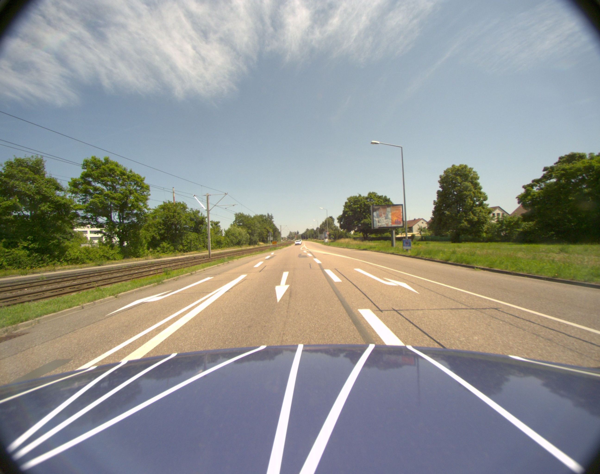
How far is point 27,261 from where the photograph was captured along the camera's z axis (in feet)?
53.8

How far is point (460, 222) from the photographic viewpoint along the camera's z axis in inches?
1549

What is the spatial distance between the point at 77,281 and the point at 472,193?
50.4 m

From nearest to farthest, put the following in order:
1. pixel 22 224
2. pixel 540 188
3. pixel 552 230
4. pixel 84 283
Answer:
pixel 84 283
pixel 22 224
pixel 540 188
pixel 552 230

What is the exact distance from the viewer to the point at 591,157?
74.6 feet

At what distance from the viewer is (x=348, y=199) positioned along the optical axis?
225 feet

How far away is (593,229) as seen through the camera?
82.8 ft

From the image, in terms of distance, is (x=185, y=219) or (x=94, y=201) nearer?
(x=94, y=201)

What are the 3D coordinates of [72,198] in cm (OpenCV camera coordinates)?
(-1991, -360, 1832)

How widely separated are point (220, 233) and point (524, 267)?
1990 inches

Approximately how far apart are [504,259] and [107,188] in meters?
37.2

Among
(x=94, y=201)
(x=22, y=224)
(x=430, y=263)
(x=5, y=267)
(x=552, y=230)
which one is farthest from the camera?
(x=552, y=230)

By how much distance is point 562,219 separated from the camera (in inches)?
1096

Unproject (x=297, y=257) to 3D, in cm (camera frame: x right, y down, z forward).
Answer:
(-33, 164, 1897)

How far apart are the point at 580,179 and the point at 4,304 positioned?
43112 millimetres

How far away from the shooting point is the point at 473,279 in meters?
8.44

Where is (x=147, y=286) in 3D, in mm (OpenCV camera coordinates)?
(-6161, 1887, 8428)

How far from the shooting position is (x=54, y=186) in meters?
18.3

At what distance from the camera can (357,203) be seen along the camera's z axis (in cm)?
6053

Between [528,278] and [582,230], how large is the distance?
125 feet

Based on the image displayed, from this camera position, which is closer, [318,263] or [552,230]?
[318,263]

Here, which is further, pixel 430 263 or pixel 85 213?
pixel 85 213

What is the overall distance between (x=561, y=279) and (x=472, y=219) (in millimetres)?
36963
